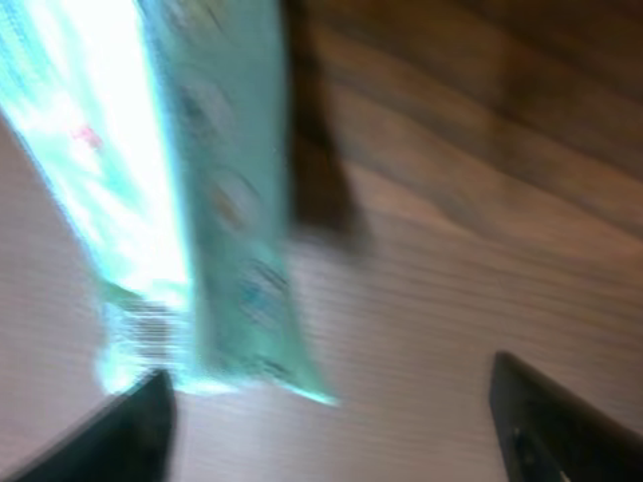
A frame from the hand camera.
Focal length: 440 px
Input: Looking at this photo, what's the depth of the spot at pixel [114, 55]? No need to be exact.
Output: Looks like 8 cm.
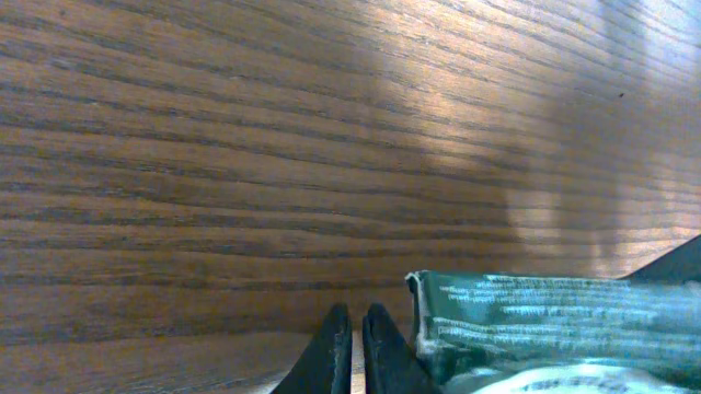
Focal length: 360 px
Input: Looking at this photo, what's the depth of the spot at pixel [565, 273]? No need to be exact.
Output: Looks like 15 cm.
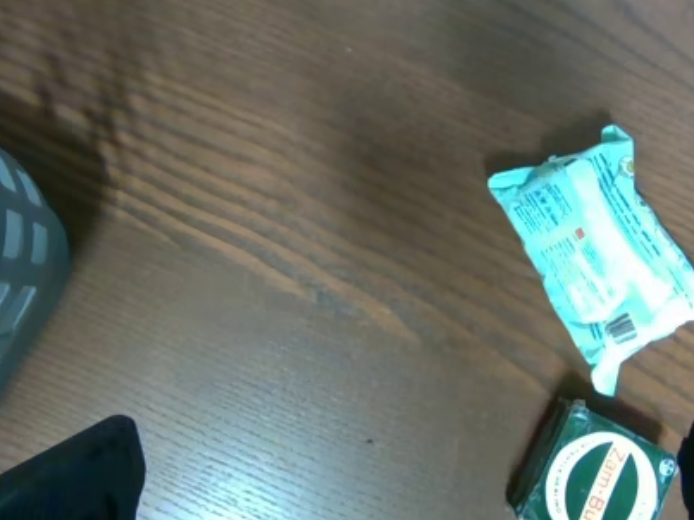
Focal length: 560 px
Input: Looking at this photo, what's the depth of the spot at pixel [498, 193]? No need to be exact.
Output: Looks like 29 cm.
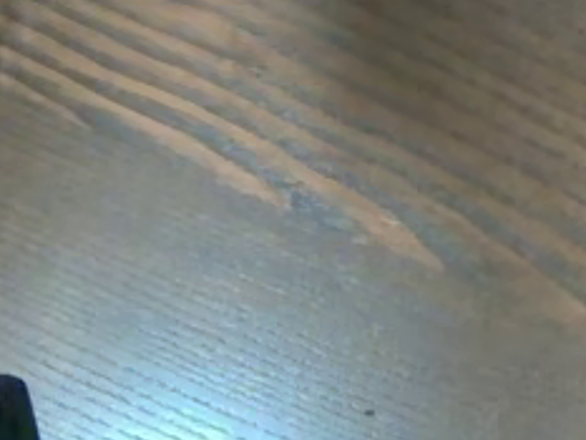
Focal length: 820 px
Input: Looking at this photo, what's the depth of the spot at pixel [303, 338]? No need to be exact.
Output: Looks like 29 cm.
